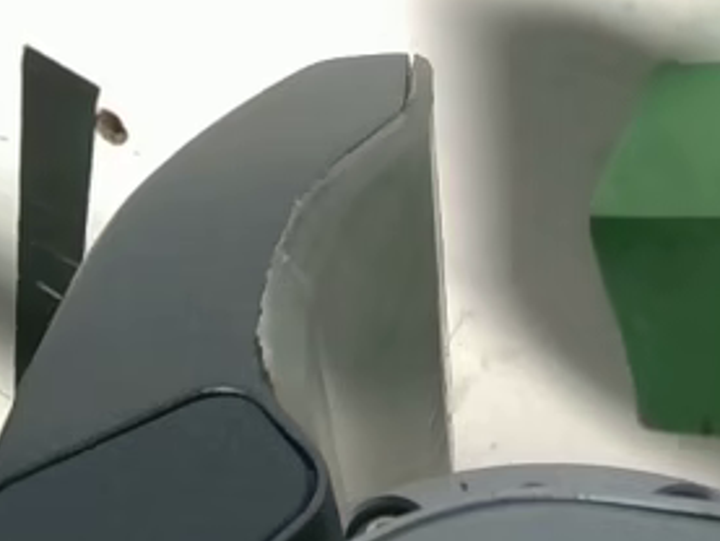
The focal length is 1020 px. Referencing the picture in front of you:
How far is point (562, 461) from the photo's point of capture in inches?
9.16

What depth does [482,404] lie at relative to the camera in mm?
232

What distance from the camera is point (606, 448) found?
22.3cm

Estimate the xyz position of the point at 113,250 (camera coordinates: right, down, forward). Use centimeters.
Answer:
(-2.2, -0.2, 9.1)

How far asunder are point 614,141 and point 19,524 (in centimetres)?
12.5

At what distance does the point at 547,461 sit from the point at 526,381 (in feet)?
0.09

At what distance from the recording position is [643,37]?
15.5 cm

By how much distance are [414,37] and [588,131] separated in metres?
0.03

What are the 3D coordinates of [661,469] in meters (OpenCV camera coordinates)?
(0.065, 0.043, 0.220)

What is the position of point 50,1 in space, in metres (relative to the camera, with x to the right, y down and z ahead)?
(-0.064, -0.056, 0.210)

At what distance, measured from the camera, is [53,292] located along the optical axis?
0.927 feet

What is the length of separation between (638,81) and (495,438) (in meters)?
0.10

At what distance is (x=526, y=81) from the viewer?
171 mm

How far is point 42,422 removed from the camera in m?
0.08

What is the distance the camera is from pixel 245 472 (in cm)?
7.1

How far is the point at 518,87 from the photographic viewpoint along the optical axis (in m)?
0.17
